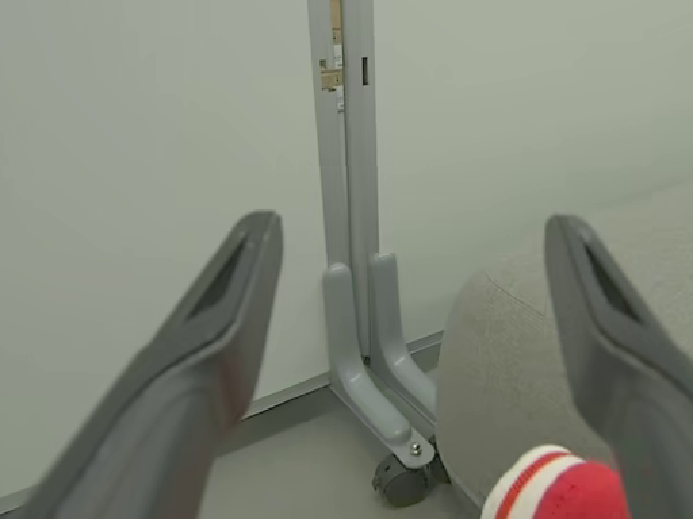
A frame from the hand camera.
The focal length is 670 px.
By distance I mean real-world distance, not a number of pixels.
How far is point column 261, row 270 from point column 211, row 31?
65.3 cm

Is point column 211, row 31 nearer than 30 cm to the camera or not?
no

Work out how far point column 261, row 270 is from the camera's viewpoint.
9.4 cm

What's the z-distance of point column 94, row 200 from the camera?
69.2 cm

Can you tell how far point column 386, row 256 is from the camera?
88.7 cm

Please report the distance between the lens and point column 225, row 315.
8.3 cm

